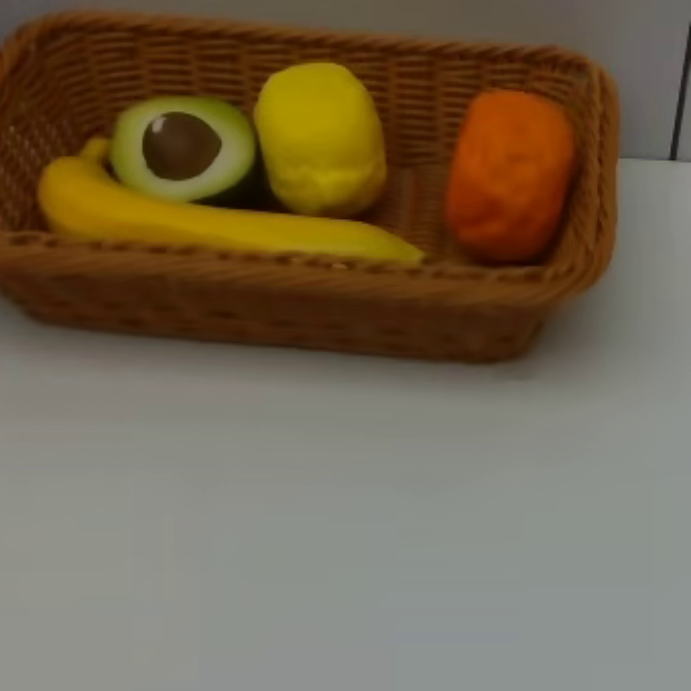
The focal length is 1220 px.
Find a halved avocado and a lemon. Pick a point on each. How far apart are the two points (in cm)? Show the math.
Halved avocado: pixel (183, 147), depth ~ 55.8 cm
Lemon: pixel (313, 116), depth ~ 55.1 cm
Difference across the image ~ 6.1 cm
Depth difference = 55.8 - 55.1 = 0.7 cm
Total distance = sqrt(difference across the image**2 + depth difference**2) = sqrt(6.1**2 + 0.7**2) = 6.1 cm
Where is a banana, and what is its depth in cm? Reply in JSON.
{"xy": [84, 202], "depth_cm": 54.2}
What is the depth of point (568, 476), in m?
0.51
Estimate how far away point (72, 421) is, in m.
0.52
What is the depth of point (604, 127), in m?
0.57
